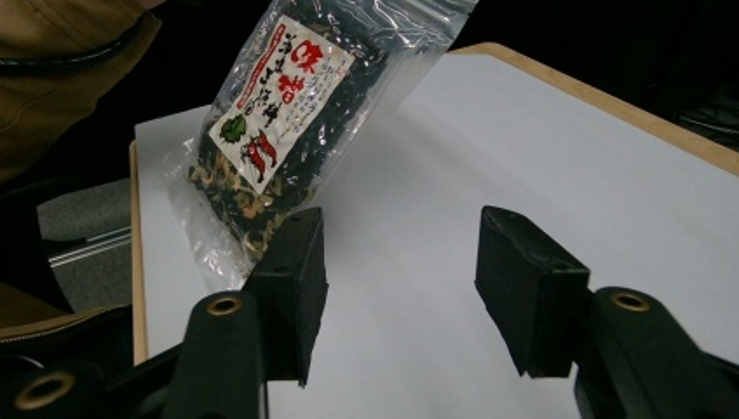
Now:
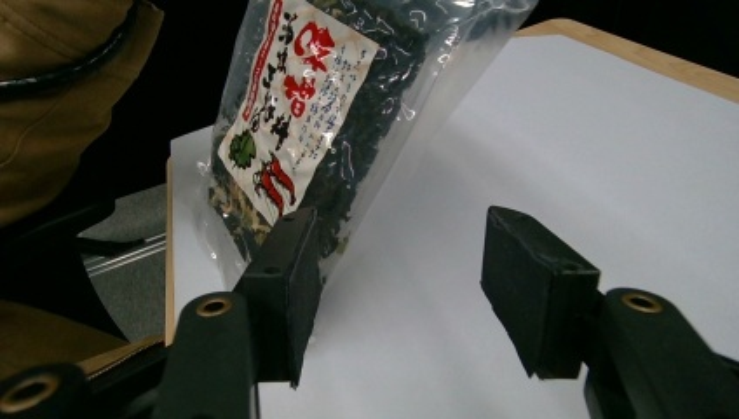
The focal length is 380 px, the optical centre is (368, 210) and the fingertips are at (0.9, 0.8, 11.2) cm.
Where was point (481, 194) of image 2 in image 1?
[432, 171]
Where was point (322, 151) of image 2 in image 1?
[304, 127]
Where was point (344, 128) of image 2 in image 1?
[323, 111]
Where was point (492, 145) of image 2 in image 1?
[434, 134]
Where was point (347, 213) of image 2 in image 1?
[317, 170]
